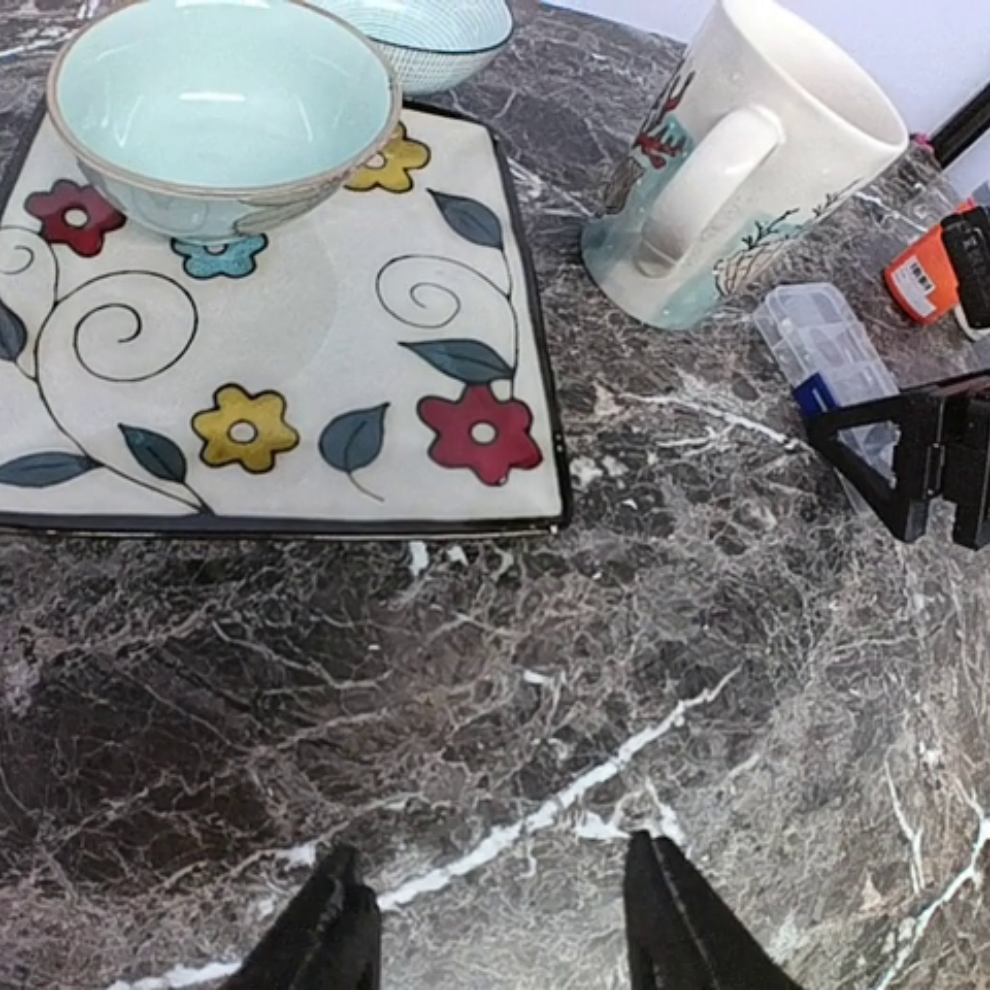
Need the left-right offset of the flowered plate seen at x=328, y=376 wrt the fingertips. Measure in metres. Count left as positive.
+0.057
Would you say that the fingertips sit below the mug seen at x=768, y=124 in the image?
yes
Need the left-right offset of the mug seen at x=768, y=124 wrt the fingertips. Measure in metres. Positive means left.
-0.088
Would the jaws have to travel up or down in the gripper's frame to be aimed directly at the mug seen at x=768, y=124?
up
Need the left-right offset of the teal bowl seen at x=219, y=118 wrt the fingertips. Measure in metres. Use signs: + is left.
+0.105
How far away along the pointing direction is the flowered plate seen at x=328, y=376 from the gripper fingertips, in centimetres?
16.9
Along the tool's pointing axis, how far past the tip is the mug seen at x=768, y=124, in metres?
0.166
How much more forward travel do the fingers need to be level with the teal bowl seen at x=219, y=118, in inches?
8.0
